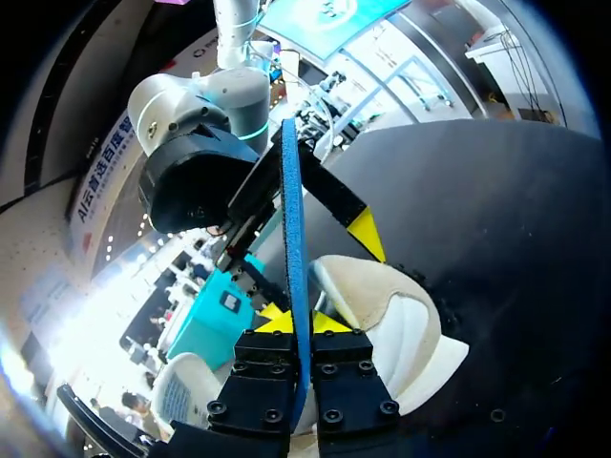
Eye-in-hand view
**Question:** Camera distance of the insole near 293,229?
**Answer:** 84 mm or so.

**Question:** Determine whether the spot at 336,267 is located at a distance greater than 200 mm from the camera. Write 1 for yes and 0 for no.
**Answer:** 0

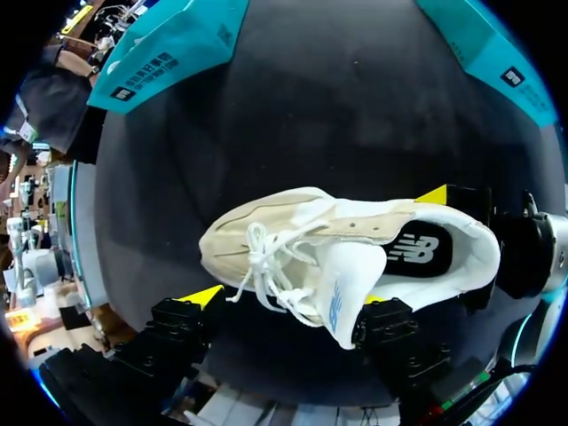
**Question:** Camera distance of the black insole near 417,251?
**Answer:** 151 mm or so.

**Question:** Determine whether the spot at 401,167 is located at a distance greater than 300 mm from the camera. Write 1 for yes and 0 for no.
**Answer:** 0

